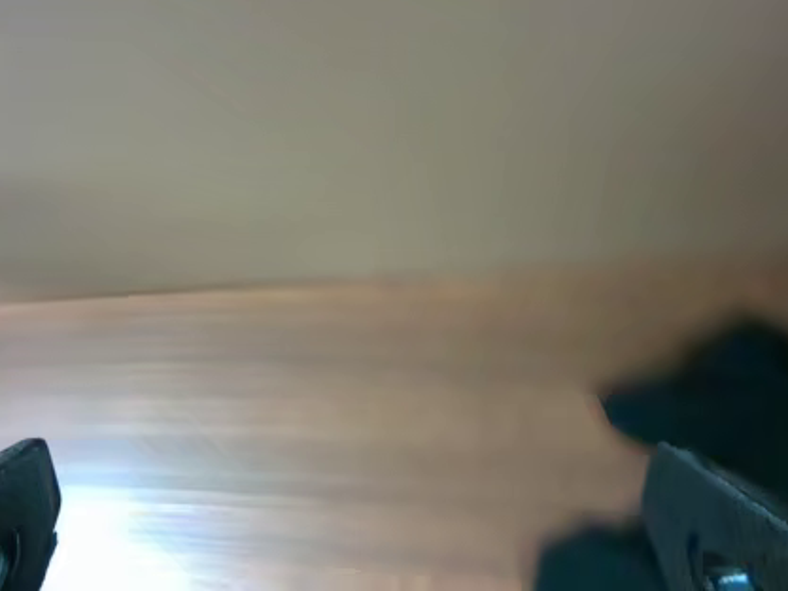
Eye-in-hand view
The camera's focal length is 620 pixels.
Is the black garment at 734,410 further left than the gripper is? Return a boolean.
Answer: false
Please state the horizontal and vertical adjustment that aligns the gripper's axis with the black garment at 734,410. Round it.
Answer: 26 cm to the right / 22 cm down
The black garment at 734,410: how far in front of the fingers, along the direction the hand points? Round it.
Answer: 28 cm
